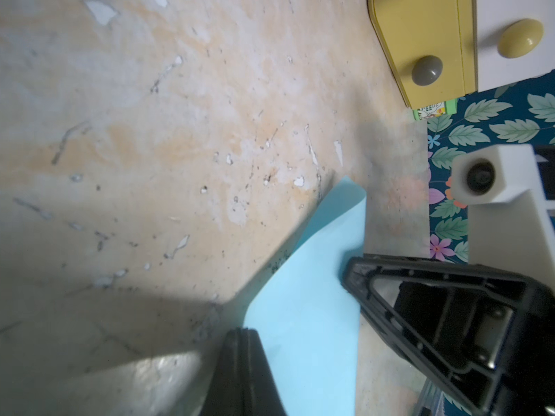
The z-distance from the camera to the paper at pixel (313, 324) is 124 millimeters.
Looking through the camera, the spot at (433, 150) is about 664 millimeters away.
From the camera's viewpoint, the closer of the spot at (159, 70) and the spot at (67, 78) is the spot at (67, 78).
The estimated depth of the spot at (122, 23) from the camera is 68 millimeters.
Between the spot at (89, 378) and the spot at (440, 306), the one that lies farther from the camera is the spot at (440, 306).
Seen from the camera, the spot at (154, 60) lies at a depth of 76 millimeters.
